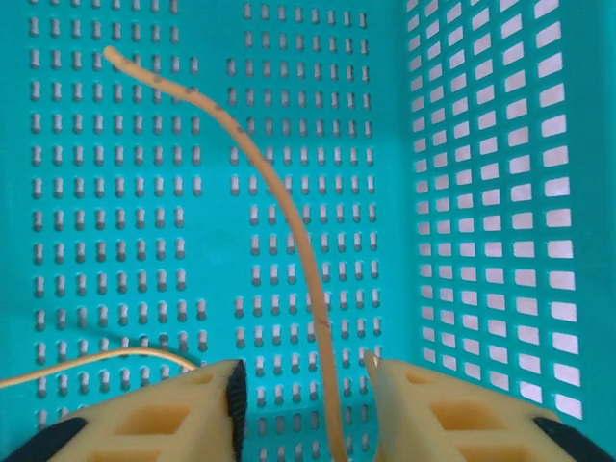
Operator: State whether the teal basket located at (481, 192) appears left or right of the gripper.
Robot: right
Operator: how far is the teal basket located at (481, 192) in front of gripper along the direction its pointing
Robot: 8.1 cm
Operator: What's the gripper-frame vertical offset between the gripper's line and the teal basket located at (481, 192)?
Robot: 1.9 cm up
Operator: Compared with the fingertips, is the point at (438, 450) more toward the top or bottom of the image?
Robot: bottom
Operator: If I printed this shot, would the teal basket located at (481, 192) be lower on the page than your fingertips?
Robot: no
